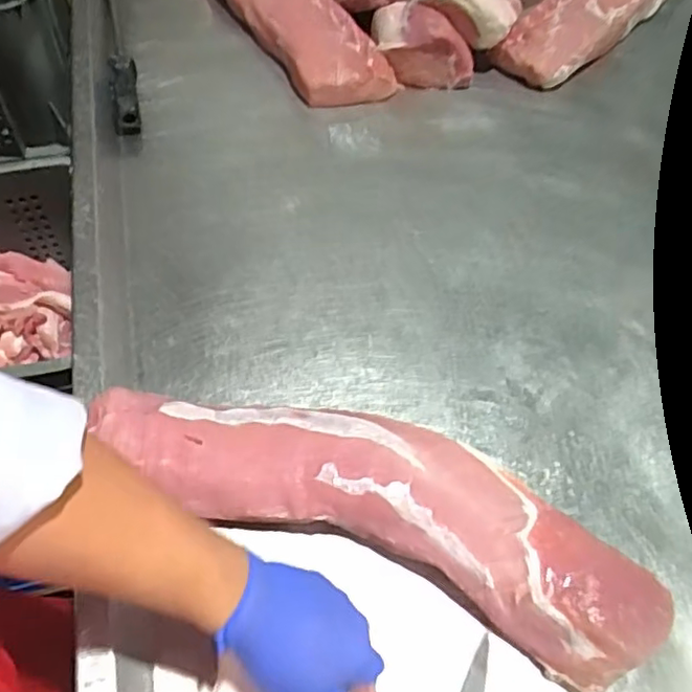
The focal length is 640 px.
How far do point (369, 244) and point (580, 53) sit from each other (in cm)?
47.8

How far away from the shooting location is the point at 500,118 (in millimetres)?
910

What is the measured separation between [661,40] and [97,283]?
99.0 centimetres

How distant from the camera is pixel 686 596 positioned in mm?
526

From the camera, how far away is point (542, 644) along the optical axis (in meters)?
0.48

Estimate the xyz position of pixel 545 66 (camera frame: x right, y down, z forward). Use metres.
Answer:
(0.290, -0.406, 0.936)

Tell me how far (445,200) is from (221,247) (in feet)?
0.97

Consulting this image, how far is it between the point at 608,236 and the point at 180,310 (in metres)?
0.50

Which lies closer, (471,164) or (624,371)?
(624,371)

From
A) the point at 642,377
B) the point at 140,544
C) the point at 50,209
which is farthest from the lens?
the point at 50,209

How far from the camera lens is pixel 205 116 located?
0.85 metres

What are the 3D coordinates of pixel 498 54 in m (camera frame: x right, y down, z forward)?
(0.223, -0.425, 0.939)

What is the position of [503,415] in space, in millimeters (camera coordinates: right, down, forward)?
(148, 65, 612)

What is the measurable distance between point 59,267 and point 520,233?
27.65 inches

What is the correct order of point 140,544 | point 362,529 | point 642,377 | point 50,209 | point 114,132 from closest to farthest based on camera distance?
point 140,544 → point 362,529 → point 642,377 → point 114,132 → point 50,209

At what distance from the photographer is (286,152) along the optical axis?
859 millimetres

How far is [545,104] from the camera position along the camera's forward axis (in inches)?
36.70

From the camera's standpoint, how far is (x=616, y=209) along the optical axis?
80.7 centimetres

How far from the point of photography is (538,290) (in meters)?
0.71

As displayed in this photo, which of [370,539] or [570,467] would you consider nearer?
[370,539]

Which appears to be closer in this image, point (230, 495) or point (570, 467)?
point (230, 495)

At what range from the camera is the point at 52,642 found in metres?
0.60

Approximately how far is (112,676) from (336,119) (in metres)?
0.70
